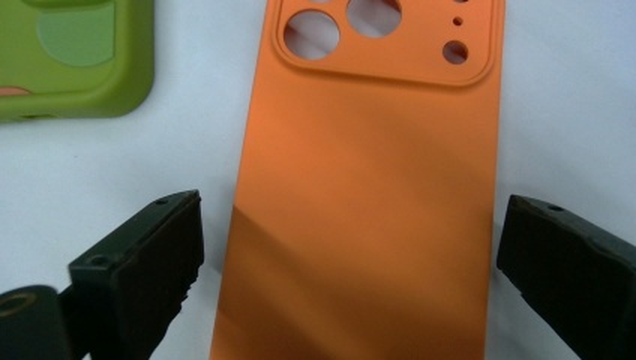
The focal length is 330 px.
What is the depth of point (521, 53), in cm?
10.8
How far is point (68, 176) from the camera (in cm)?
11.0
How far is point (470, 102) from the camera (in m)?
0.10
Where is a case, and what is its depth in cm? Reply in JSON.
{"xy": [366, 186], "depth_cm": 9.4}
